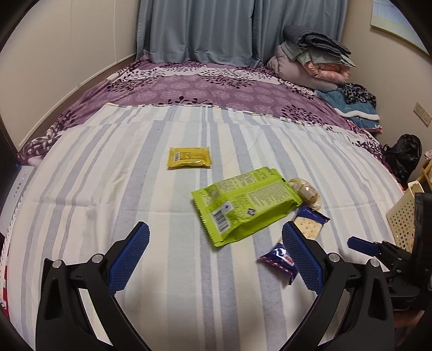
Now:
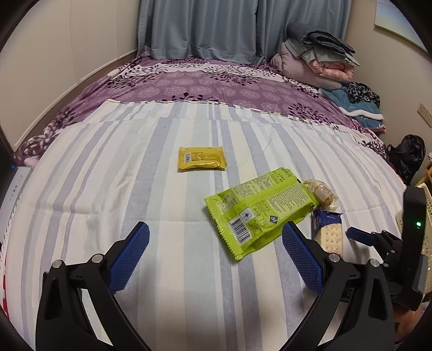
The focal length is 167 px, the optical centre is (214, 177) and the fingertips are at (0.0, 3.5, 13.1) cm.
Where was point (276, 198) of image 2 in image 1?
[256, 193]
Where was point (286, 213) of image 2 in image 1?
[264, 207]
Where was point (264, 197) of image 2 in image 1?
[244, 192]
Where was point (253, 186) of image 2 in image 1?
[235, 182]
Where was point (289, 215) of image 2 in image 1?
[267, 209]
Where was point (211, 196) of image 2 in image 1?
[197, 190]
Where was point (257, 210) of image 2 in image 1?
[236, 202]
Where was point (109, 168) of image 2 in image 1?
[107, 166]
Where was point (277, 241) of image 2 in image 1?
[256, 233]
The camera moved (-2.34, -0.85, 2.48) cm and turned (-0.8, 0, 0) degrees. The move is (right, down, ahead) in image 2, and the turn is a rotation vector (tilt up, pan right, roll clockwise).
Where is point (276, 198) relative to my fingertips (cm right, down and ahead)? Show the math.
Same point in image 1: (256, 193)
Lens distortion: too large to triangulate
Estimated depth ~ 18.5 cm
Right of the camera ~ 7.3 cm
Down from the camera ~ 2.5 cm
Offset = (right, down, depth) - fingertips = (7.3, 2.5, 18.5) - (0.0, 3.5, 13.1) = (7.3, -1.0, 5.4) cm
Between the fingers? no
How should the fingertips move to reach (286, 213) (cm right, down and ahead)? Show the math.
Same point in image 1: (264, 207)
Lens distortion: too large to triangulate
Estimated depth ~ 17.2 cm
Right of the camera ~ 8.2 cm
Down from the camera ~ 4.1 cm
Offset = (right, down, depth) - fingertips = (8.2, 4.1, 17.2) - (0.0, 3.5, 13.1) = (8.2, 0.6, 4.1) cm
Between the fingers? no
